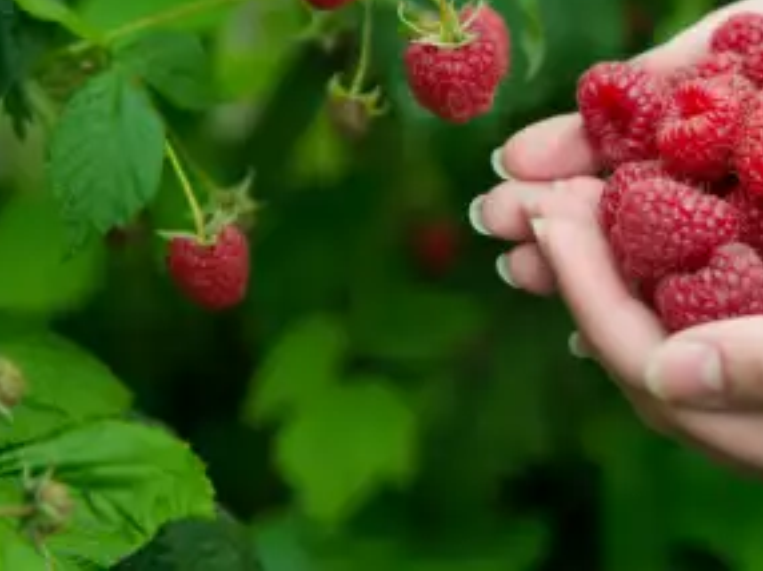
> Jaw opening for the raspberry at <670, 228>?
0.020m
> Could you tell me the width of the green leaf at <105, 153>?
0.023m
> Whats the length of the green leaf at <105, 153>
0.033m
